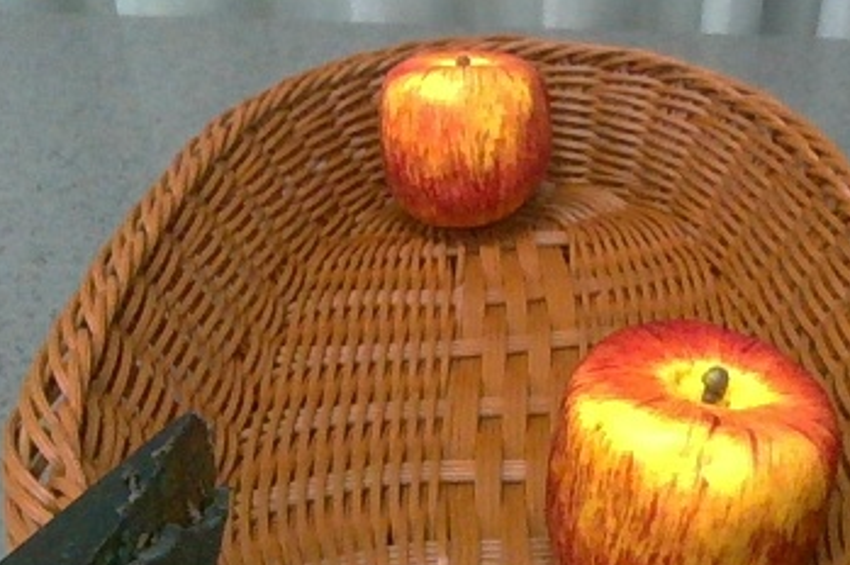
After spinning the image half a turn, is the apple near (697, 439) on the left-hand side? -> yes
Moving the apple away from the photo's centre by pushing: which side is the pusher on, left or right? -> left
